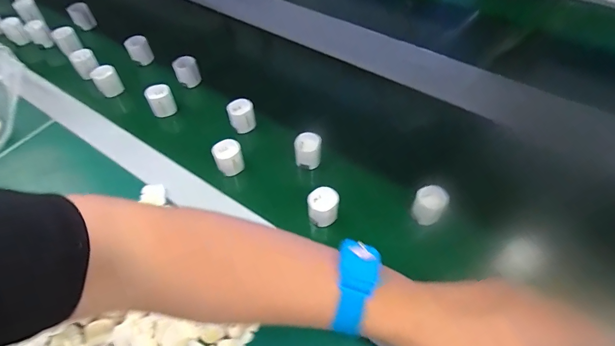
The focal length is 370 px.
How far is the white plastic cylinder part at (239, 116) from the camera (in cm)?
49.0
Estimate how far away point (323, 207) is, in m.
0.385
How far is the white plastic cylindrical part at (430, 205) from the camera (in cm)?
40.1
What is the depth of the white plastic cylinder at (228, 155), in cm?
44.6
